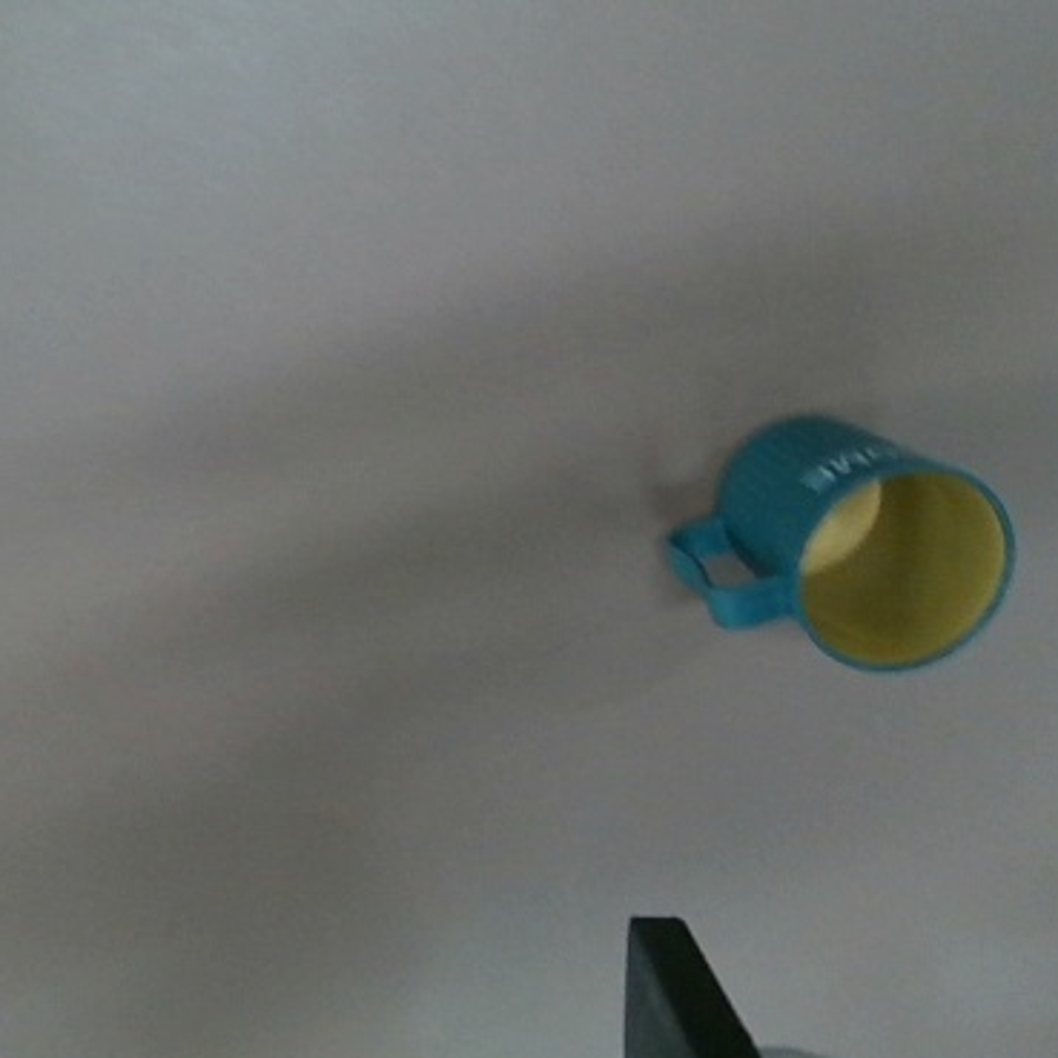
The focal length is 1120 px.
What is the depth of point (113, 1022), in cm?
56.0
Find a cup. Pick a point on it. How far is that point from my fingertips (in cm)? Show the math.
Where the fingertips would meet: pixel (303, 937), depth ~ 16.4 cm
Cup: pixel (875, 546), depth ~ 48.0 cm
Forward = object depth - fingertip depth = 48.0 - 16.4 = 31.6 cm
Right of the fingertips ~ 22.8 cm
Down from the fingertips ~ -5.0 cm
Total distance = sqrt(forward**2 + right**2 + down**2) = sqrt(31.6**2 + 22.8**2 + (-5.0)**2) = 39.3 cm
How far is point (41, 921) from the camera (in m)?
0.540
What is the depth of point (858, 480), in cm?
39.7
